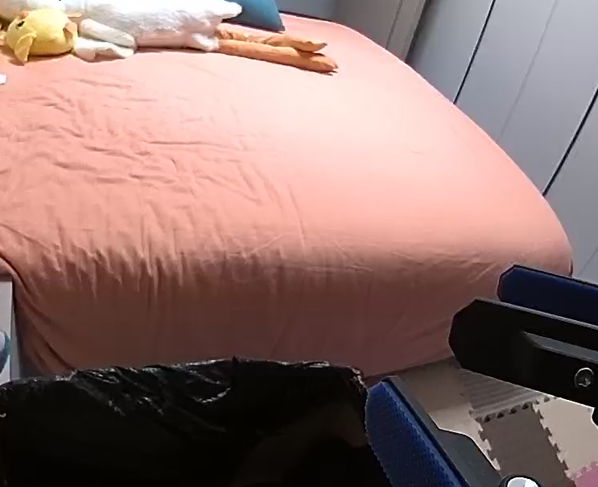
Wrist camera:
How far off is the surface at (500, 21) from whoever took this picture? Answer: 2050 millimeters
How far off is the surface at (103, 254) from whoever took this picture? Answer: 736 millimeters
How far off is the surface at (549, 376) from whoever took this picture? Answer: 107 millimeters
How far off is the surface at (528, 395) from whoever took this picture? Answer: 1468 millimeters
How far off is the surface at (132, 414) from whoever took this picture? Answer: 365 millimeters
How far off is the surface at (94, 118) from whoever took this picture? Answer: 989 millimeters
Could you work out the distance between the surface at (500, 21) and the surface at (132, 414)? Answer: 2338 millimeters
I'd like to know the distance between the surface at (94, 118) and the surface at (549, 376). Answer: 1057 millimeters
